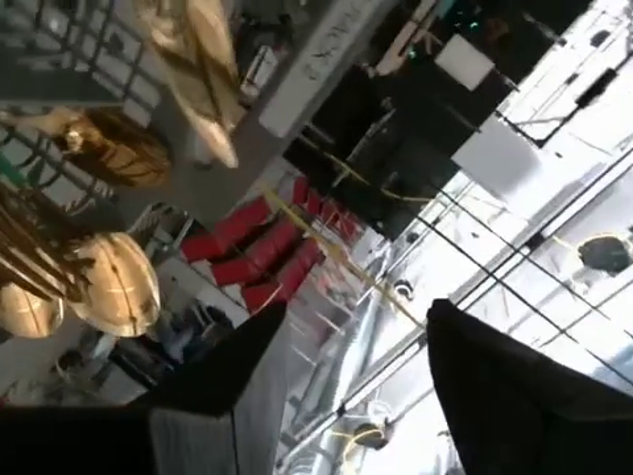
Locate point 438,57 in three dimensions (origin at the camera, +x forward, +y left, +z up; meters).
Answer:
(2.163, -0.621, 0.917)

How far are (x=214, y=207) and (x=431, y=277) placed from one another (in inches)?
150.09

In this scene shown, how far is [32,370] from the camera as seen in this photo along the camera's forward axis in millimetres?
3041

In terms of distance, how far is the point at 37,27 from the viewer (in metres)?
0.148

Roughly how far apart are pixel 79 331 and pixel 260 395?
3.943 meters

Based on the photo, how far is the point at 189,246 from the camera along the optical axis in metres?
3.466

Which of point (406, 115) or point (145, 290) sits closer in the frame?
point (145, 290)

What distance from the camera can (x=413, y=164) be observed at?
2481 millimetres

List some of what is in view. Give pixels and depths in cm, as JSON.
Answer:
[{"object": "silverware", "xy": [61, 285], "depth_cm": 16.2}]

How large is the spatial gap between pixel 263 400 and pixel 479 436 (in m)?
0.041

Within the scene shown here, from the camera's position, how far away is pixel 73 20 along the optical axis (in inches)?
6.16

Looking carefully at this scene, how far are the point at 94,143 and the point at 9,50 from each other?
0.043 meters

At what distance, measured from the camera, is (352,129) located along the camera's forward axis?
2.534m

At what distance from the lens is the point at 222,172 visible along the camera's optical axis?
0.180 meters

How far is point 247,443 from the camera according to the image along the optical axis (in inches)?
2.85

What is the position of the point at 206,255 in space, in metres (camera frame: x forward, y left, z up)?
(3.439, 0.895, -0.145)

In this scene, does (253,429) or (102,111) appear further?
(102,111)
